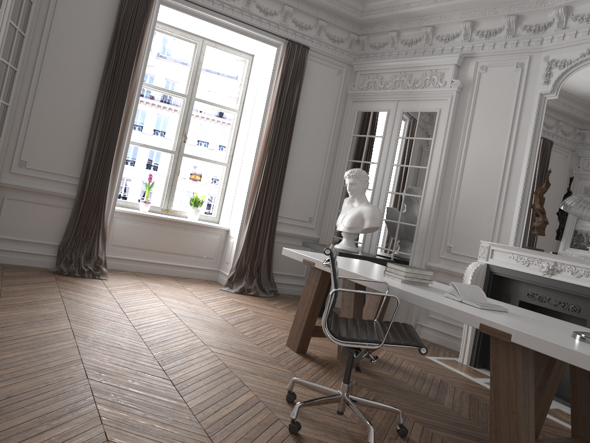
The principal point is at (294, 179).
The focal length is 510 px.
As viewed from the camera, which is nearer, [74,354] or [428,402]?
[74,354]

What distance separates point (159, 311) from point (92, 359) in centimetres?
140

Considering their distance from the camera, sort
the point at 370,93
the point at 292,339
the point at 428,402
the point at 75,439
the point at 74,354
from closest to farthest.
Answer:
the point at 75,439
the point at 74,354
the point at 428,402
the point at 292,339
the point at 370,93

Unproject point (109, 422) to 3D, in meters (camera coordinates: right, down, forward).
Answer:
(-0.82, 1.07, 2.24)

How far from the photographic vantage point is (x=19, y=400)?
228cm

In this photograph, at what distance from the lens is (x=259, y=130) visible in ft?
20.6

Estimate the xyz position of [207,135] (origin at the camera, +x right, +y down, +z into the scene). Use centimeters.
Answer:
(-164, -84, 954)

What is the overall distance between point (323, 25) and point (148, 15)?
7.28 ft

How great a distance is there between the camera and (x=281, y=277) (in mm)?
6518

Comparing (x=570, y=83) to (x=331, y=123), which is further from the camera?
(x=331, y=123)

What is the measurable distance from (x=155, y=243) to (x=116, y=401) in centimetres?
370

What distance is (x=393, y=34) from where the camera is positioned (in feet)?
21.0

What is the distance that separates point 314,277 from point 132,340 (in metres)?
1.37

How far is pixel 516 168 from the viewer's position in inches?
201

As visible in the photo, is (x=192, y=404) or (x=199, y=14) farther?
(x=199, y=14)

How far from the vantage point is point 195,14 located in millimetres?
5816

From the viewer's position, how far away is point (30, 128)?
5071 mm

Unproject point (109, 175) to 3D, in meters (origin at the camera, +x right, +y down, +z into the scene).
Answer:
(-1.96, -0.05, 5.38)

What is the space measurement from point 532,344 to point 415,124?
4.04 meters

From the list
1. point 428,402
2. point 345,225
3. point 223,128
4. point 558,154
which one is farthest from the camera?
point 223,128

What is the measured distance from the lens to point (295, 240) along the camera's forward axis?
6.59 meters

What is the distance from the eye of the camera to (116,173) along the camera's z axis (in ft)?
17.8

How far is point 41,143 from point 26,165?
0.26 m
